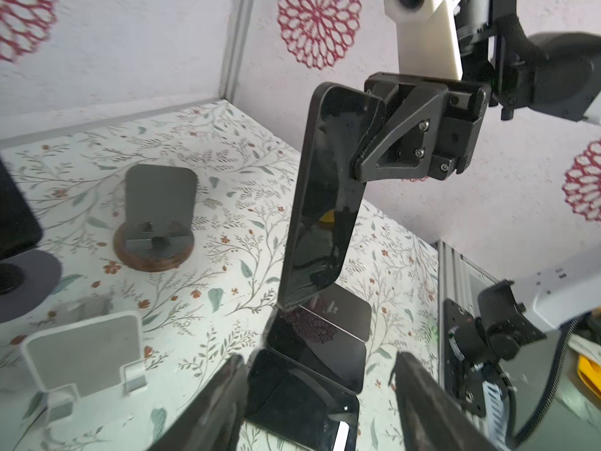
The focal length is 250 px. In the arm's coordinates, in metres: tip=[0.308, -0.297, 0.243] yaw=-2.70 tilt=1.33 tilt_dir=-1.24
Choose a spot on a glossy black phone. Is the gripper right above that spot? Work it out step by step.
Glossy black phone: at (320, 203)
Spot straight below the gripper: below the image
Gap right in the image: about 0.001 m
Gap up in the image: about 0.098 m
Image right, in the arm's axes = (cos(yaw), sin(yaw)) = (cos(-2.70), sin(-2.70)) = (-0.904, -0.427)
Image up, in the arm's axes = (-sin(yaw), cos(yaw)) = (0.427, -0.904)
Move = gap right * image right + gap up * image up = 0.001 * (-0.904, -0.427) + 0.098 * (0.427, -0.904) = (0.041, -0.089) m
Goal = tip + move = (0.308, -0.297) + (0.041, -0.089) = (0.349, -0.386) m
Distance to move = sqrt(0.041^2 + (-0.089)^2) = 0.098 m
Lined up (within 0.02 m)? 0.098 >= 0.02, so no
